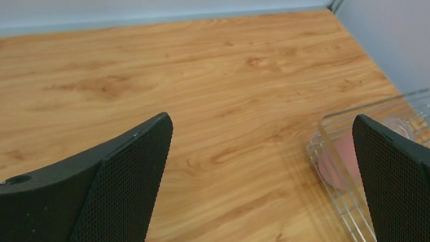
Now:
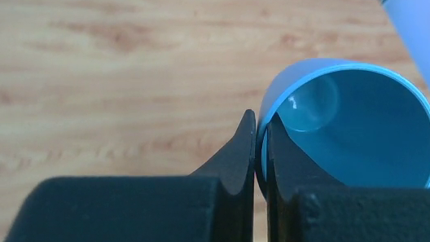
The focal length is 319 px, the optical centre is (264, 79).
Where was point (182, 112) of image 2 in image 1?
hidden
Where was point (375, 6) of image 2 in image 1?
[328, 16]
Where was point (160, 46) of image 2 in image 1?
[142, 89]
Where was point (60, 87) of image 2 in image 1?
[63, 139]
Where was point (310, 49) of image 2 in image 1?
[274, 65]
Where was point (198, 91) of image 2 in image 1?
[180, 120]
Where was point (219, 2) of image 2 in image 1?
[186, 41]
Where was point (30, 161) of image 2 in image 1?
hidden
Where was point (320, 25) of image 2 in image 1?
[279, 43]
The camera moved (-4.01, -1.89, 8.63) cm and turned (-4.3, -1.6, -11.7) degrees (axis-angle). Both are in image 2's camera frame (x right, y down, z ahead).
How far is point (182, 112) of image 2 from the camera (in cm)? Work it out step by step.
In image 1: hidden, so can't triangulate
Depth ≈ 45.9 cm
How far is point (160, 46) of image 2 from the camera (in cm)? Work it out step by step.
In image 1: (142, 89)
Lens distortion: small
With the camera's turn undone = (142, 89) rotated by (4.3, 1.6, 11.7) degrees = (155, 41)
Shift in x = 155 - 160 = -5 px, too small to triangulate
Depth ≈ 49.9 cm
